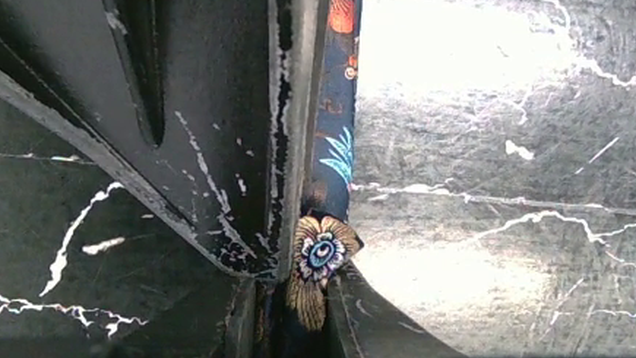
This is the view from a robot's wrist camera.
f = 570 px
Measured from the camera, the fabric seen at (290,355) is 12.7 cm away.
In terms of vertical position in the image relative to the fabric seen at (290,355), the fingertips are further up.
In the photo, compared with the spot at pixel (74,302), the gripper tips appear higher.
